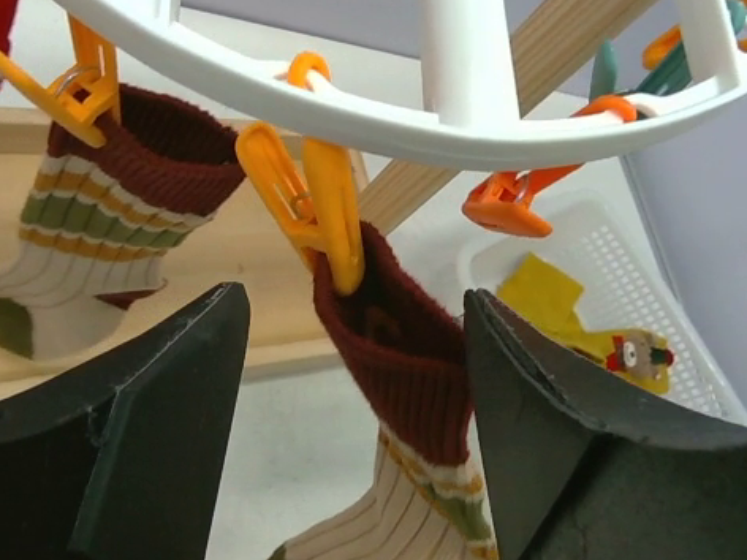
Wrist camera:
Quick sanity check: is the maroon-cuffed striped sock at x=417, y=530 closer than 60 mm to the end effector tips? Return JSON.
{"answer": false}
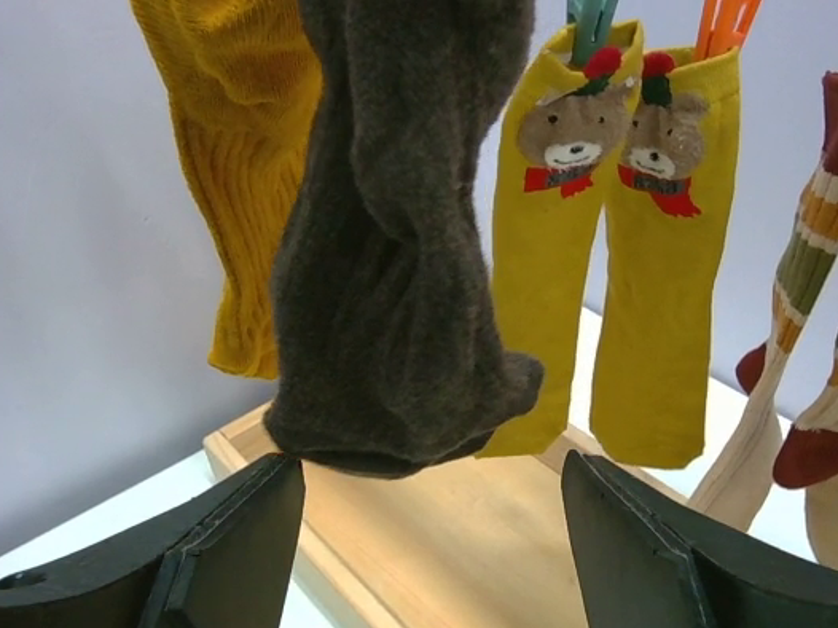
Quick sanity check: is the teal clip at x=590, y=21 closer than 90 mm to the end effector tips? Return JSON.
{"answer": false}
